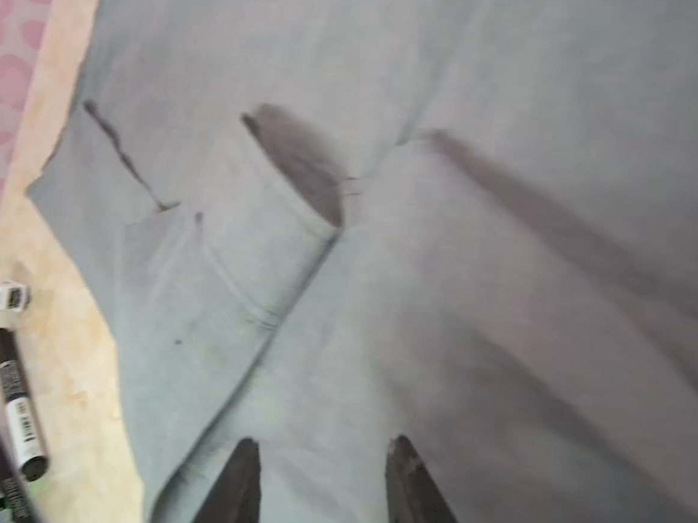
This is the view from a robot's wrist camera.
**Question:** If I push the cloth near (493, 121) from its left side, will it move away from the centre or toward the centre of the photo?
A. toward the centre
B. away from the centre
**Answer:** B

**Question:** Which way should the camera pan to bring the black marker pen near (17, 400) to the middle of the frame: right or left?
A. left
B. right
**Answer:** A

